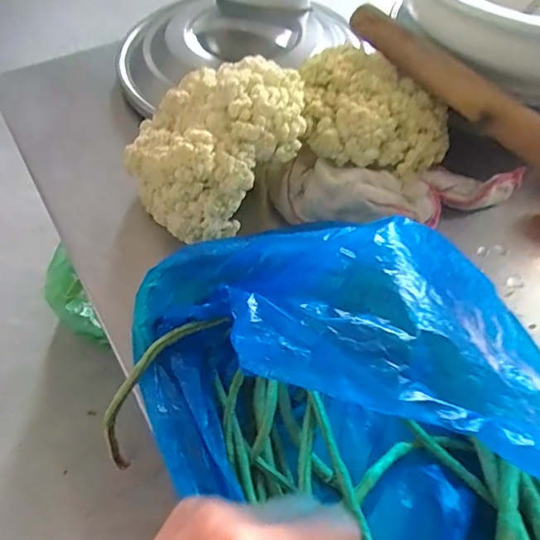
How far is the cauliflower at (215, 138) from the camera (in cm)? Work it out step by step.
Edges: (295, 70), (169, 233)
Real size ≈ 15.9 cm
Size in pixels = sqrt((295 - 169)^2 + (233 - 70)^2) = 206 px
Focal length ≈ 490 px
Distance from the camera = focal length * real size / size in pixels = 490 * 15.9 / 206 = 37.8 cm
